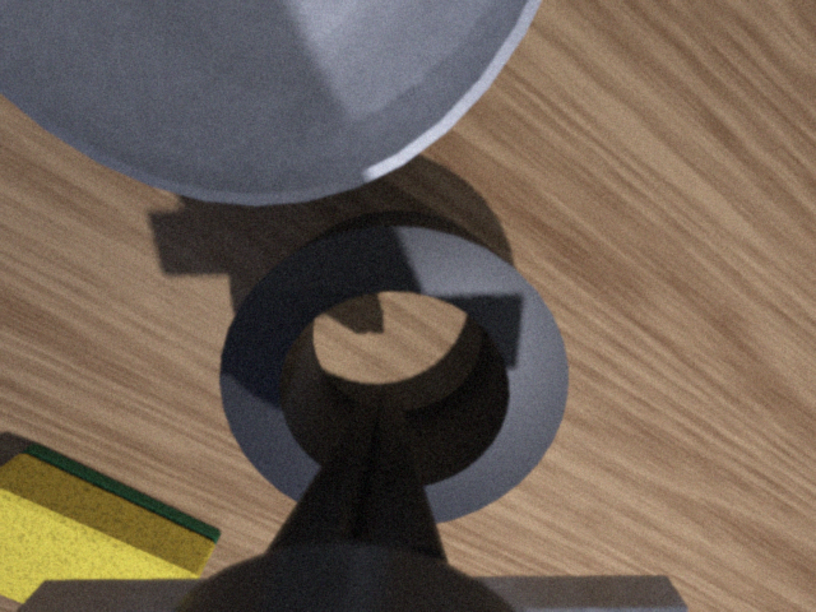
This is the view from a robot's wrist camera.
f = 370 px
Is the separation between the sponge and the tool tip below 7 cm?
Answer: No
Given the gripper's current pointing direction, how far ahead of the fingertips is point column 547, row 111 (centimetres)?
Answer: 4 cm
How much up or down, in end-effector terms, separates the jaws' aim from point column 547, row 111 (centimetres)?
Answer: 10 cm up
